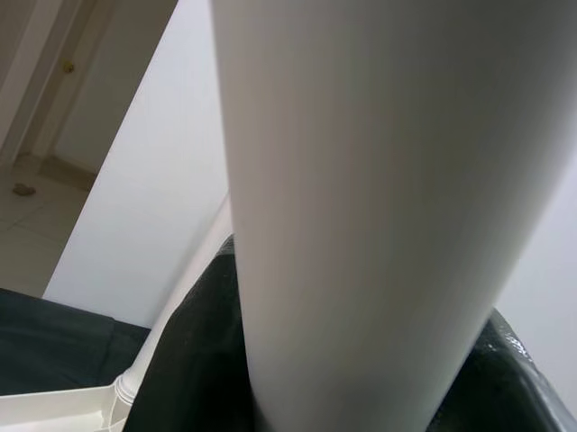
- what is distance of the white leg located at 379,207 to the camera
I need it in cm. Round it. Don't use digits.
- six centimetres
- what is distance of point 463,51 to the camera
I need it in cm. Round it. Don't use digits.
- five centimetres
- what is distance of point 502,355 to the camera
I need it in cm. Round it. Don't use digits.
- seven centimetres
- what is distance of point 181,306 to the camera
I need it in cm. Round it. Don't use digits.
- seven centimetres
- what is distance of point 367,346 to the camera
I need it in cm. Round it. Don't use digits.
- six centimetres
